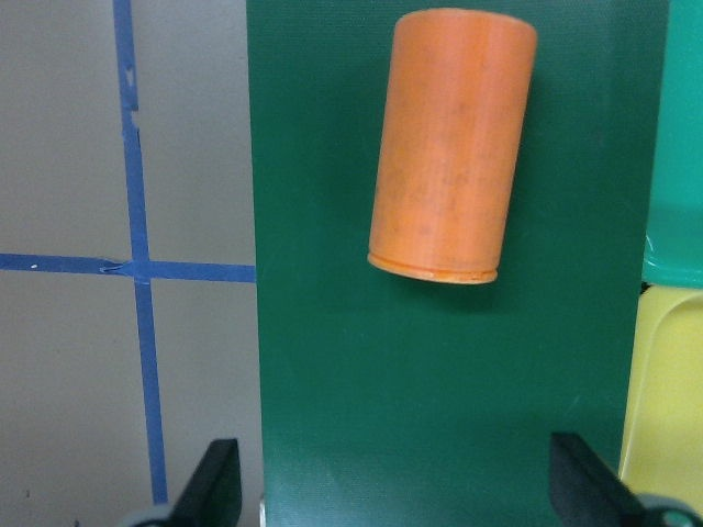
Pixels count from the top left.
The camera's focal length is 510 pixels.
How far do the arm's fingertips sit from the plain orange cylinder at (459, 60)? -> The gap between the jaw tips and the plain orange cylinder at (459, 60) is about 120 mm.
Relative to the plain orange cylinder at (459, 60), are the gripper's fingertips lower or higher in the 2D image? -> The gripper's fingertips are lower in the 2D image.
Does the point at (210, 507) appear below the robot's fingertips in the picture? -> Yes.
